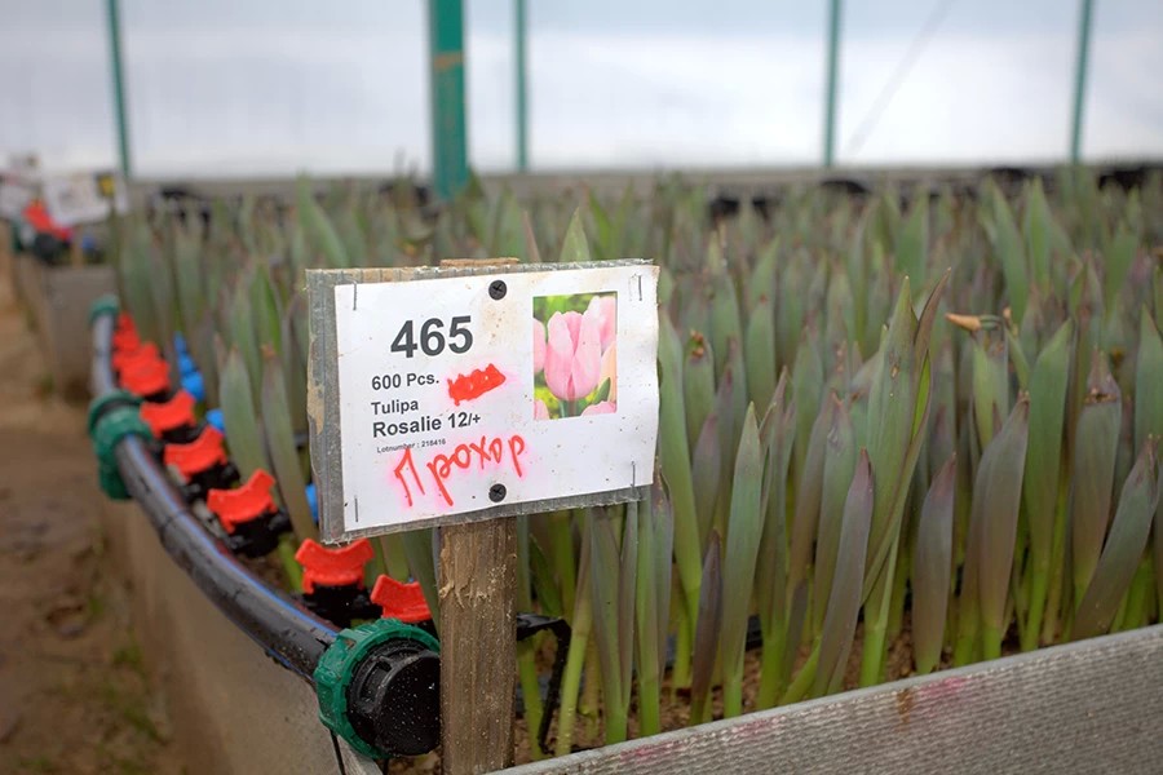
Along whichever side is longest, how long is the red valve handle at (332, 563)?
=> 55 mm.
The green pipe fitting at (381, 689) less wide than 200 mm? (yes/no)
=> Yes.
From the red valve handle at (332, 563), how far is the green pipe fitting at (381, 689)?
=> 257 mm.
Am I right that the white plastic sign at (494, 390) is wider than 100 mm? (yes/no)
=> Yes.
